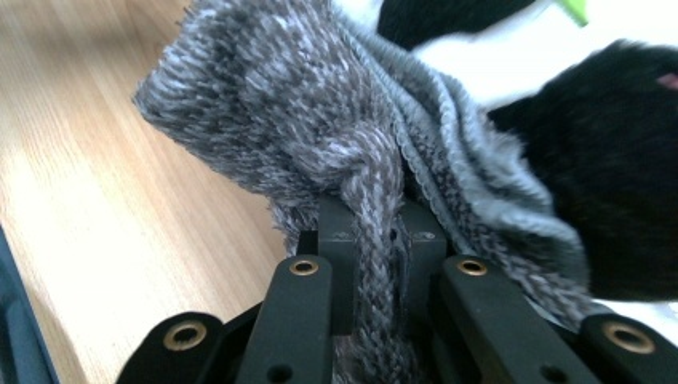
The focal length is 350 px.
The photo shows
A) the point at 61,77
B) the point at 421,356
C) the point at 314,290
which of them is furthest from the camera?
the point at 61,77

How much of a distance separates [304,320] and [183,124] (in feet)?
0.230

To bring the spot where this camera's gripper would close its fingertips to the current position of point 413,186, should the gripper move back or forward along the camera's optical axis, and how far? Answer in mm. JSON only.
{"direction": "back", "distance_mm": 18}

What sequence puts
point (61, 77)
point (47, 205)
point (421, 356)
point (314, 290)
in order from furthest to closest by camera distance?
point (61, 77) > point (47, 205) > point (421, 356) > point (314, 290)

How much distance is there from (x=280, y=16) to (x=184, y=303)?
14.9cm

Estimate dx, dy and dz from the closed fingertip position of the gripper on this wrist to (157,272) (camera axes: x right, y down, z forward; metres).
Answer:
(-0.104, 0.034, 0.070)

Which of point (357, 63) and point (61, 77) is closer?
point (357, 63)

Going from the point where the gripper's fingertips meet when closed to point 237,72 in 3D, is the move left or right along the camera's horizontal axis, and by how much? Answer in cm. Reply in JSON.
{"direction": "left", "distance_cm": 3.6}

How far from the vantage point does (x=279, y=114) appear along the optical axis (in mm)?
95

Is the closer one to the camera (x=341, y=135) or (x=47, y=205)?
(x=341, y=135)

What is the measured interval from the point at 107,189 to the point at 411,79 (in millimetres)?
186

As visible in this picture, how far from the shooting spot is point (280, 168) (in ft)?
0.347

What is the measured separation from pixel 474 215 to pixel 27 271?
0.225 metres

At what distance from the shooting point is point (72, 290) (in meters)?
0.180

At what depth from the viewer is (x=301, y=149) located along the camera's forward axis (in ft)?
0.311

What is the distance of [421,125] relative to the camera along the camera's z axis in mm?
94

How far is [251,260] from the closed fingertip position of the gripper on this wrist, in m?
0.093

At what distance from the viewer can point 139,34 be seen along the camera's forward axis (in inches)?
9.34

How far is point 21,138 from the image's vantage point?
0.695 ft

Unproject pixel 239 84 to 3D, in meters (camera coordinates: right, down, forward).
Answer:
(-0.027, -0.030, 0.094)

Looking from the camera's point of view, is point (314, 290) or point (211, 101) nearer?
point (314, 290)

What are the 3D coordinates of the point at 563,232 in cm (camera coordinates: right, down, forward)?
(5.3, 0.9, 8.0)

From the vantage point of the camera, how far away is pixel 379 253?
0.083m

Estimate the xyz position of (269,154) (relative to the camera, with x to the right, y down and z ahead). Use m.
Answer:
(-0.020, -0.011, 0.103)

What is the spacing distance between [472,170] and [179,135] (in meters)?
0.085

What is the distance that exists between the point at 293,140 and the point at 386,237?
0.037 meters

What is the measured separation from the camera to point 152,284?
18.0cm
